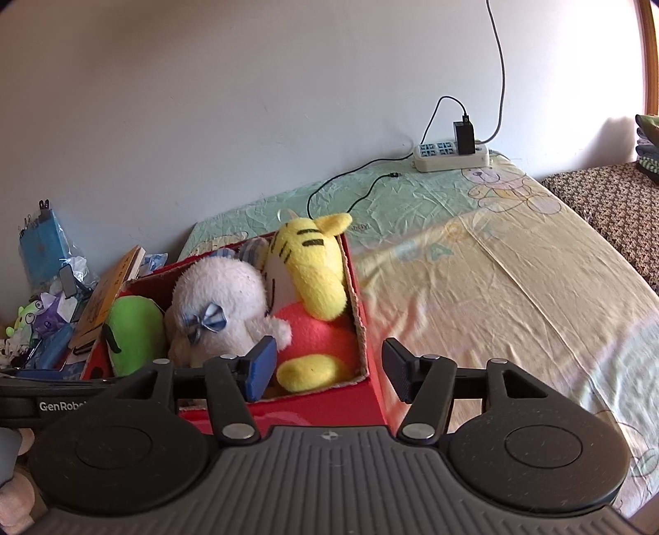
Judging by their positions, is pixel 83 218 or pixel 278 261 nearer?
pixel 278 261

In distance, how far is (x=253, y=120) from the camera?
61.5 centimetres

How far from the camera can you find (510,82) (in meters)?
0.59

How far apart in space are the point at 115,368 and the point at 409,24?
803 millimetres

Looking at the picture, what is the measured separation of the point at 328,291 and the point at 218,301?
79 mm

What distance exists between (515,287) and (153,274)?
455mm

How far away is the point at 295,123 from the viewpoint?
0.63 meters

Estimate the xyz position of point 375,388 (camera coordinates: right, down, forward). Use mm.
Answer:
(28, 78, 187)

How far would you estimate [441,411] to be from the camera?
0.206ft

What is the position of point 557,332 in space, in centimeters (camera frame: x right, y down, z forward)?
(25.3, 7.3, 27.1)

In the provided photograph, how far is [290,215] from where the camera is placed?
2.058ft

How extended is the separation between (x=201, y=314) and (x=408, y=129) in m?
0.65

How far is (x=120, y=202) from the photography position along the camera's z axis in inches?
26.31

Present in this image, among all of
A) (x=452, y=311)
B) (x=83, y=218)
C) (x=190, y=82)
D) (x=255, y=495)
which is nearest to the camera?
(x=255, y=495)

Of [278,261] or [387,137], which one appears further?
[387,137]

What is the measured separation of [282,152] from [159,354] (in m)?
0.54

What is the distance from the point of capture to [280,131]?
641 mm

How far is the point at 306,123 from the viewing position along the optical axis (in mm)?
637

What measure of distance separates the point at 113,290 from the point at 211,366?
23.82 inches

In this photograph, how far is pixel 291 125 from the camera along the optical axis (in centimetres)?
63.5

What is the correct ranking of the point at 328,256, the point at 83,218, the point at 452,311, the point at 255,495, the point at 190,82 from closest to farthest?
the point at 255,495, the point at 328,256, the point at 452,311, the point at 190,82, the point at 83,218

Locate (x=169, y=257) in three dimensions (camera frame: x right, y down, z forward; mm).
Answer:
(-460, -30, 784)

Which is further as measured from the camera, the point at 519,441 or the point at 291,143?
the point at 291,143
